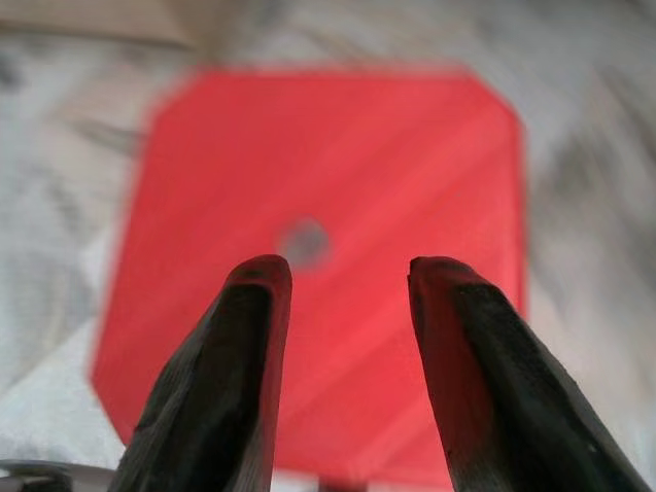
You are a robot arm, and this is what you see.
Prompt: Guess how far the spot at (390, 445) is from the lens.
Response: The estimated depth of the spot at (390, 445) from the camera is 20.8cm.

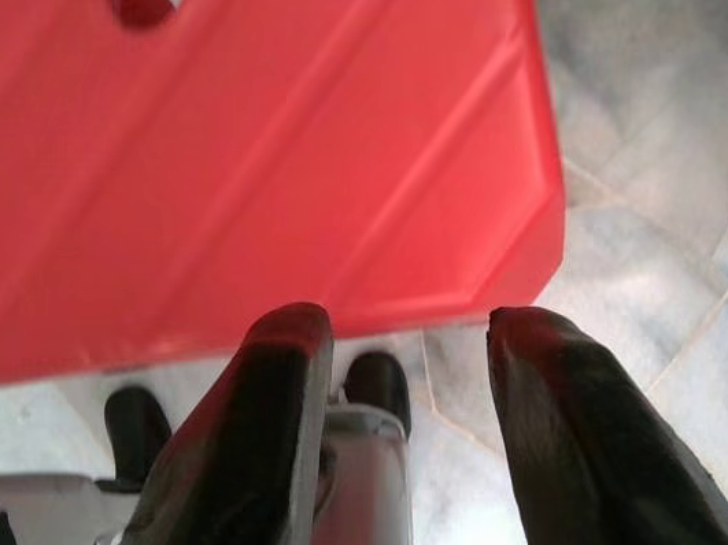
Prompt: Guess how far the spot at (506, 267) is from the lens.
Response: The estimated depth of the spot at (506, 267) from the camera is 16.8cm.

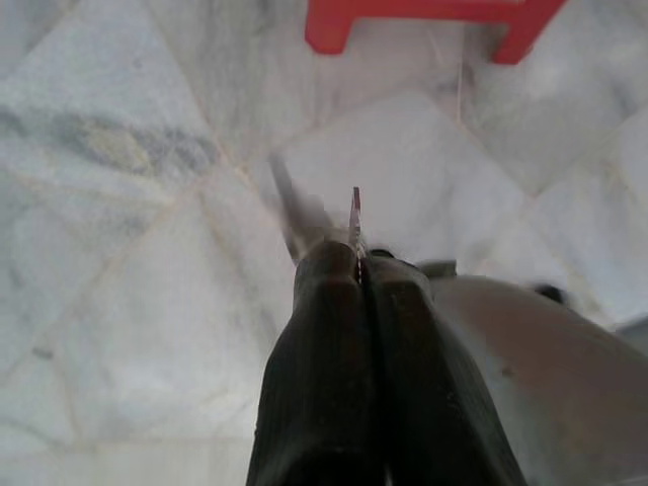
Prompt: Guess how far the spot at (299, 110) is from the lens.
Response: The estimated depth of the spot at (299, 110) from the camera is 61.5cm.

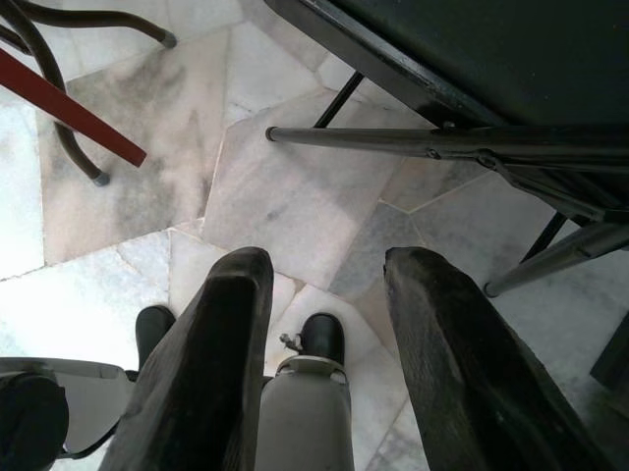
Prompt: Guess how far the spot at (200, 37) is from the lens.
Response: The estimated depth of the spot at (200, 37) from the camera is 70.4cm.

